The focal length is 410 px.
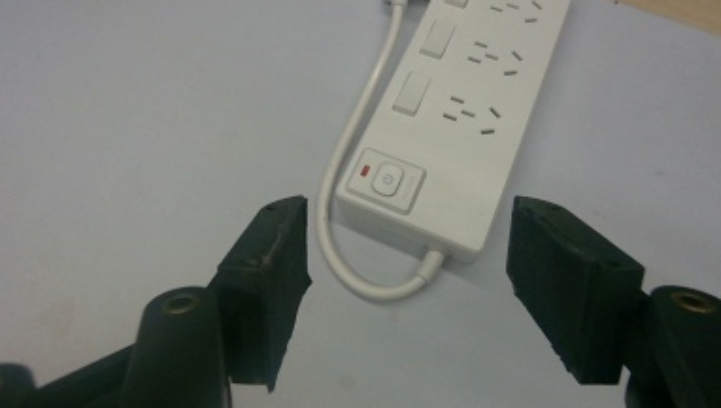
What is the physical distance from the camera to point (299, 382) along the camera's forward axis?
218 millimetres

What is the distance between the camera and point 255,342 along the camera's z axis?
0.07 metres

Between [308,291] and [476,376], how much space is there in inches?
3.99

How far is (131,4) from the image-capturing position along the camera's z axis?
0.31 meters

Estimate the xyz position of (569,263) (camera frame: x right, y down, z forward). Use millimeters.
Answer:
(40, 11, 76)

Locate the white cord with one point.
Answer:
[333,259]

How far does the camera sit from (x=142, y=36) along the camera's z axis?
30.0 centimetres

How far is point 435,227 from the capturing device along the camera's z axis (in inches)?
8.53

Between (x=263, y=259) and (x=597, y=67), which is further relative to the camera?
(x=597, y=67)

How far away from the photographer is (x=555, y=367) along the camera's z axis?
0.701ft

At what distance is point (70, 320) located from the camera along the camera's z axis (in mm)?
234

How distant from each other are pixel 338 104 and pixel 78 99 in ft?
0.59

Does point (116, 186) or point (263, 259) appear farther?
point (116, 186)

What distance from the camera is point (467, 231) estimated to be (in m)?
0.22

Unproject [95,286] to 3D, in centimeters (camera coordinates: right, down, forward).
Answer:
(-15.3, 4.8, 24.0)

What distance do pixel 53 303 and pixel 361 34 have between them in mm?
255

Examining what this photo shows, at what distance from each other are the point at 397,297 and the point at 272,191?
3.91 inches

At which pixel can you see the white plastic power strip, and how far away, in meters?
[463,118], 0.237 meters

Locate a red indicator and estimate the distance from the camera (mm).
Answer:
[367,170], 227 mm

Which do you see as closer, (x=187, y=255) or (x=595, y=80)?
(x=187, y=255)
